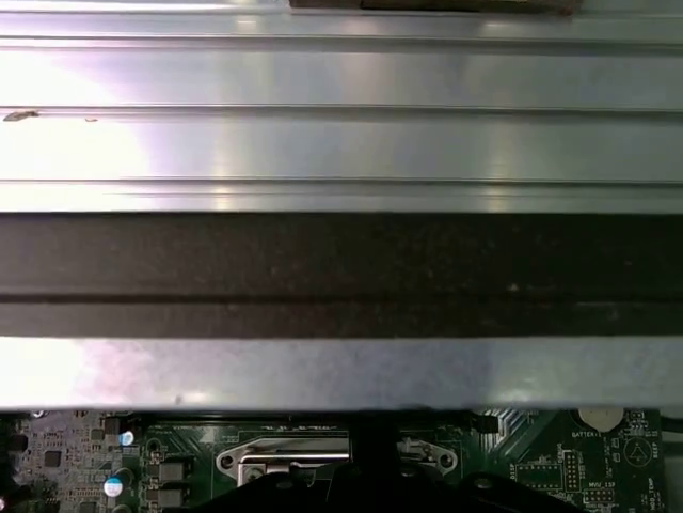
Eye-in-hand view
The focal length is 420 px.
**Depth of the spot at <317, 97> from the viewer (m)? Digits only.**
0.229

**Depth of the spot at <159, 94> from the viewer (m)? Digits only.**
0.228

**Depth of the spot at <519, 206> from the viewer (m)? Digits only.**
0.228

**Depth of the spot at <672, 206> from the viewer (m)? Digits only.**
0.230

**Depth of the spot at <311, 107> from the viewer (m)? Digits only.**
0.230

